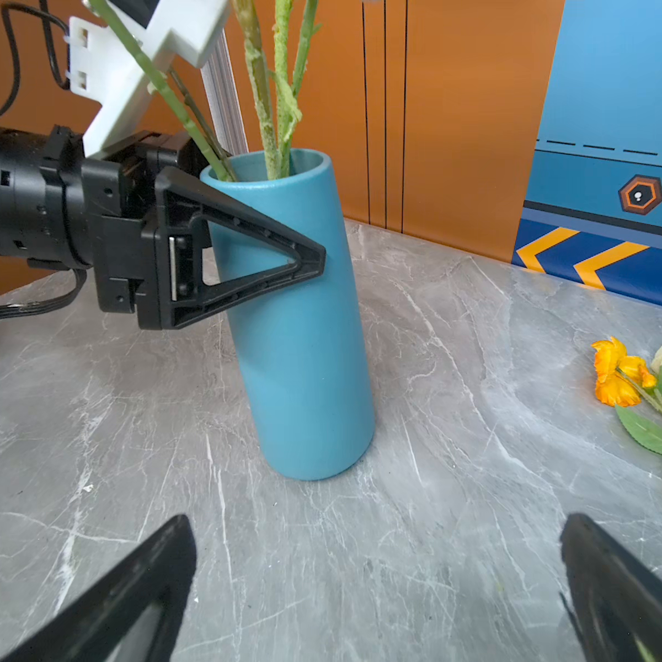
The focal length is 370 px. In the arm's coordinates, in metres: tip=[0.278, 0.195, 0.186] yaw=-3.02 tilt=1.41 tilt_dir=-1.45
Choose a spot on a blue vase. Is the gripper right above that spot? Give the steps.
Blue vase: at (296, 329)
Spot straight below the gripper: below the picture
Offset right in the picture ≈ -0.045 m
Offset up in the picture ≈ 0.124 m
Picture right, in the arm's axes = (cos(yaw), sin(yaw)) = (cos(-3.02), sin(-3.02)) = (-0.993, -0.121)
Picture up, in the arm's axes = (-sin(yaw), cos(yaw)) = (0.121, -0.993)
Move = offset right × picture right + offset up × picture up = -0.045 × (-0.993, -0.121) + 0.124 × (0.121, -0.993) = (0.060, -0.118) m
Target = tip + move = (0.278, 0.195) + (0.060, -0.118) = (0.338, 0.077) m
Length of the move = √(0.060² + (-0.118)²) = 0.132 m
Lined up (within 0.02 m)? 0.132 ≥ 0.02, so no
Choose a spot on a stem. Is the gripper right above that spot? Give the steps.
Stem: at (116, 23)
Spot straight below the gripper: below the picture
Offset right in the picture ≈ -0.094 m
Offset up in the picture ≈ 0.129 m
Picture right, in the arm's axes = (cos(yaw), sin(yaw)) = (cos(-3.02), sin(-3.02)) = (-0.993, -0.121)
Picture up, in the arm's axes = (-sin(yaw), cos(yaw)) = (0.121, -0.993)
Move = offset right × picture right + offset up × picture up = -0.094 × (-0.993, -0.121) + 0.129 × (0.121, -0.993) = (0.109, -0.117) m
Target = tip + move = (0.278, 0.195) + (0.109, -0.117) = (0.387, 0.078) m
Length of the move = √(0.109² + (-0.117)²) = 0.160 m
Lined up (within 0.02 m)? 0.160 ≥ 0.02, so no
